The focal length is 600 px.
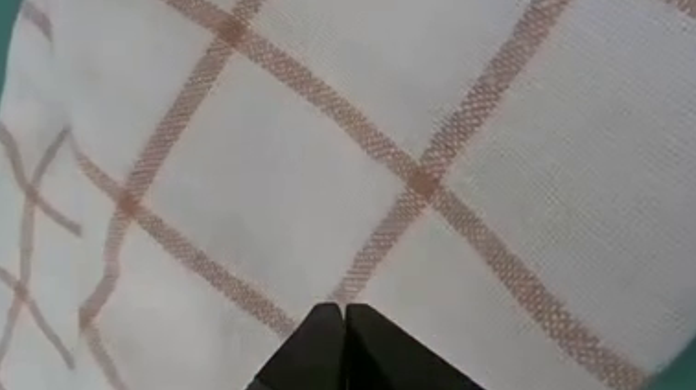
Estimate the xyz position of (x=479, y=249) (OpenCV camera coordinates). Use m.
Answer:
(0.030, 0.013, 0.139)

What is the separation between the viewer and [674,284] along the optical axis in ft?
0.420

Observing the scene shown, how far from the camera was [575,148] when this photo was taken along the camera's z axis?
12.9cm

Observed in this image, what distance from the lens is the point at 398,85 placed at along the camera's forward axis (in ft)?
0.478

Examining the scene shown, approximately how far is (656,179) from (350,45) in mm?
74

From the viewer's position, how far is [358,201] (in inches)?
6.03

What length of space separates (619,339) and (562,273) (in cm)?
1.8

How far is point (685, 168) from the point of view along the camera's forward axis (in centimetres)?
12.2

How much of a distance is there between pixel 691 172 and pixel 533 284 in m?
0.037

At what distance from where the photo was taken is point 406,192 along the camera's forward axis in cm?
14.6

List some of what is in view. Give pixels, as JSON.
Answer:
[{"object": "towel", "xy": [299, 291]}]

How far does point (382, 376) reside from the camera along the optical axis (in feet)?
0.250

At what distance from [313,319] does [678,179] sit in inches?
3.05

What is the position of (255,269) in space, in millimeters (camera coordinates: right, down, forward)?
(-27, 21, 169)

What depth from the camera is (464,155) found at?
139 millimetres
